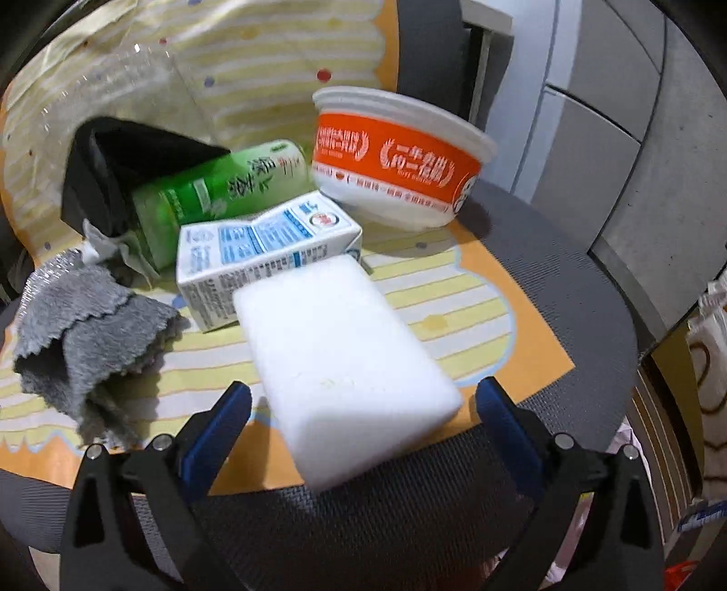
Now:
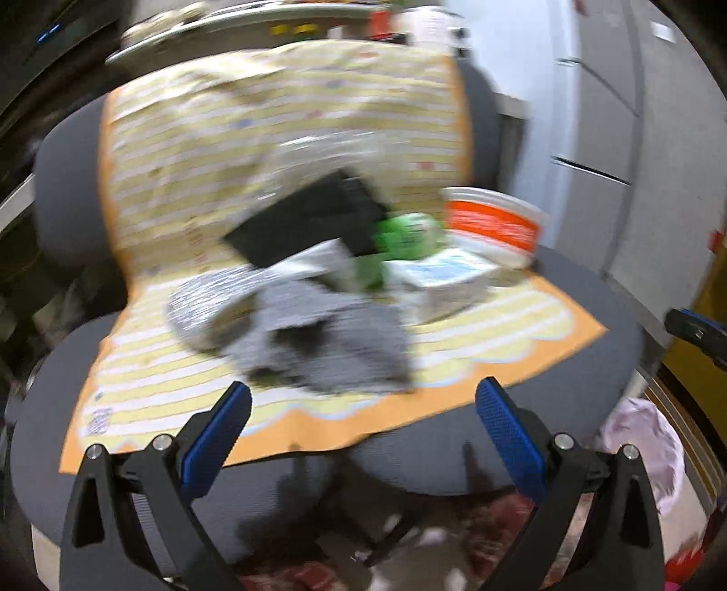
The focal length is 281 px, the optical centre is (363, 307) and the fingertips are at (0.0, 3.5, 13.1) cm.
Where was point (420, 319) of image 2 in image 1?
[198, 324]
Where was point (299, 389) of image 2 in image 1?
[62, 414]
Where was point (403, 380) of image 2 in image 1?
[121, 430]
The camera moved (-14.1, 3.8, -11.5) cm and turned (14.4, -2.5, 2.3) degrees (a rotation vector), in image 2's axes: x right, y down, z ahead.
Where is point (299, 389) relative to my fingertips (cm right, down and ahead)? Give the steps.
In image 1: (62, 414)
Lens distortion: too large to triangulate
Depth by eye ~ 19.5 cm
Right of the camera ~ -4.6 cm
Down from the camera ~ 6.0 cm
Offset = (right, down, depth) - fingertips = (-4.6, 6.0, 19.5) - (0.0, 3.5, 13.1) = (-4.6, 2.5, 6.4) cm
Between the fingers? no
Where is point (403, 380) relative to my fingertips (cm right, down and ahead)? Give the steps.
In image 1: (121, 430)
Lens distortion: too large to triangulate
Depth by eye ~ 19.7 cm
Right of the camera ~ 2.9 cm
Down from the camera ~ 5.3 cm
Offset = (right, down, depth) - fingertips = (2.9, 5.3, 19.7) - (0.0, 3.5, 13.1) = (2.9, 1.8, 6.6) cm
Between the fingers? no
